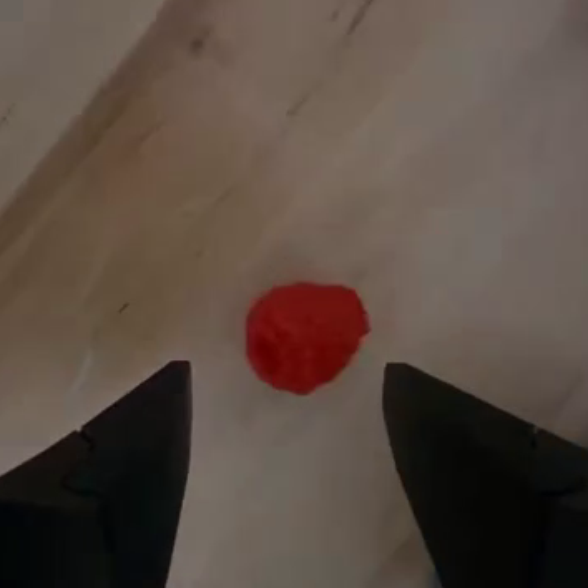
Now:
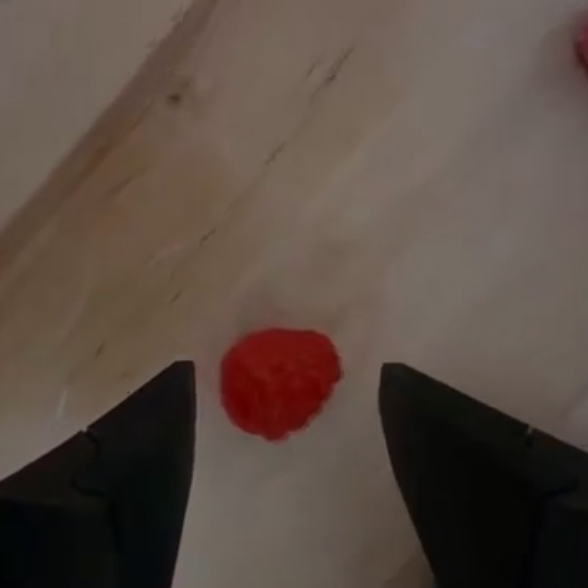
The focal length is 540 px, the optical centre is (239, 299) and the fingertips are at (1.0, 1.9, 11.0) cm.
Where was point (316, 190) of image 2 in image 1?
[340, 142]
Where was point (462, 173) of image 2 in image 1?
[489, 125]
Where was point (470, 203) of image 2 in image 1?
[497, 157]
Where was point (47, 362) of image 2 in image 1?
[70, 323]
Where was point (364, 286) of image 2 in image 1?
[390, 240]
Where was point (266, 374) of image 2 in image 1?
[292, 329]
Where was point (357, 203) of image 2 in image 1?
[382, 156]
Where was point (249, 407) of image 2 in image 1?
[275, 361]
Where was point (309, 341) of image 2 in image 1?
[335, 296]
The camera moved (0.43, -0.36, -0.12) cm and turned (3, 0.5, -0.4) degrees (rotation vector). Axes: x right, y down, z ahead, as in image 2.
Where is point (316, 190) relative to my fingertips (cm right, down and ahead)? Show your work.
In image 1: (340, 142)
Lens distortion: small
Corrected for the turn = (340, 142) rotated by (-3, -0.5, 0.4) degrees = (335, 173)
Parallax in x = 335 - 316 = 19 px
Pixels from centre = 335 - 239 = 96 px
Depth = (focal length * move right - pixels from centre * move ahead) / parallax = (540 * 0.43 - 96 * (-0.12)) / 19 = (232.2 - (-11.52)) / 19 = 243.72 / 19 = 12.8 cm
Right of the camera = (x - centre x) * depth / focal length = (316 - 239) * 12.8 / 540 = 1.8 cm
Down from the camera = (y - centre y) * depth / focal length = (190 - 299) * 12.8 / 540 = -2.6 cm
From the fingertips = (right, down, depth) - fingertips = (1.8, -2.6, 12.8) - (1.0, 1.9, 11.0) = (0.8, -4.5, 1.8) cm
Between the fingers? no
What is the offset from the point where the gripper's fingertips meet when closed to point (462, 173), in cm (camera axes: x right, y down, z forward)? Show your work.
In image 1: (489, 125)
Lens distortion: small
Corrected for the turn = (489, 125) rotated by (-3, -0.5, 0.4) degrees = (481, 158)
Parallax in x = 481 - 462 = 19 px
Pixels from centre = 481 - 239 = 242 px
Depth = (focal length * move right - pixels from centre * move ahead) / parallax = (540 * 0.43 - 242 * (-0.12)) / 19 = (232.2 - (-29.04)) / 19 = 261.24 / 19 = 13.7 cm
Right of the camera = (x - centre x) * depth / focal length = (462 - 239) * 13.7 / 540 = 5.7 cm
Down from the camera = (y - centre y) * depth / focal length = (173 - 299) * 13.7 / 540 = -3.2 cm
From the fingertips = (right, down, depth) - fingertips = (5.7, -3.2, 13.7) - (1.0, 1.9, 11.0) = (4.7, -5.1, 2.7) cm
Between the fingers? no
